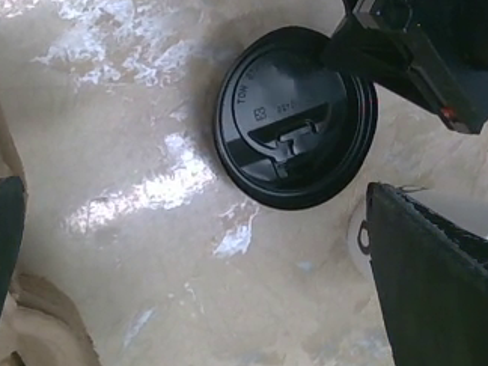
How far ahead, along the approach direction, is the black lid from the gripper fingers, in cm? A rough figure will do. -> 13 cm
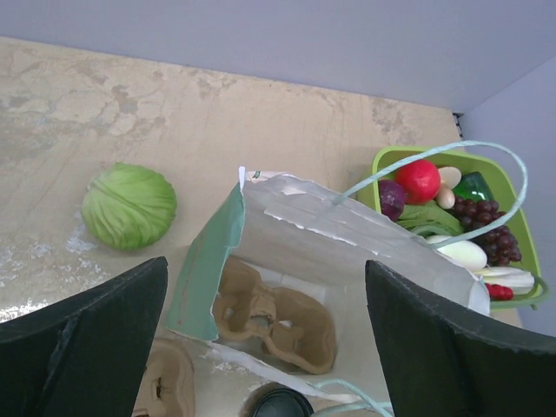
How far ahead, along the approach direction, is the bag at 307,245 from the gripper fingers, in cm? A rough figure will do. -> 11 cm
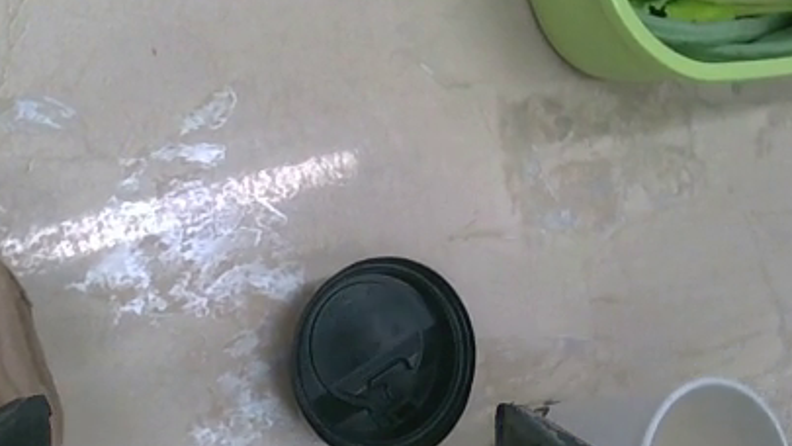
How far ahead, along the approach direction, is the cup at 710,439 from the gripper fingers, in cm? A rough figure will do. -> 11 cm
